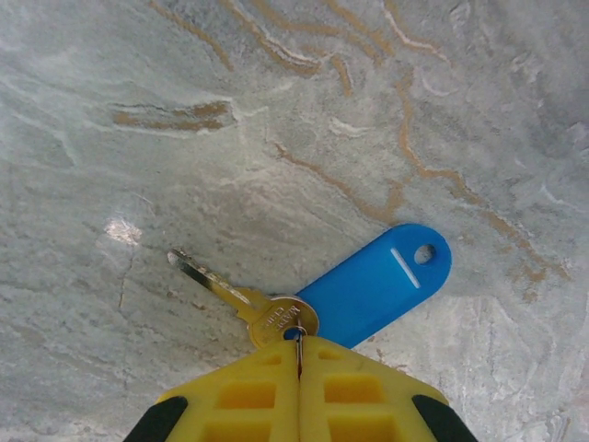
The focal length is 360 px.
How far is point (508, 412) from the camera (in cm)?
12.0
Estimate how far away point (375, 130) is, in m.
0.08
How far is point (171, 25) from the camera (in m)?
0.07
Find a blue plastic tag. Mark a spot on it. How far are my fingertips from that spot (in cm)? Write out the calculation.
Where the fingertips would meet: pixel (299, 357), depth ≈ 9.3 cm
Blue plastic tag: pixel (381, 281), depth ≈ 9.2 cm
Forward = object depth − fingertip depth = 9.2 − 9.3 = -0.1 cm
Right of the fingertips ≈ 2.1 cm
Down from the fingertips ≈ -2.0 cm
Straight-line distance = √(forward² + right² + down²) = √((-0.1)² + 2.1² + (-2.0)²) = 2.9 cm
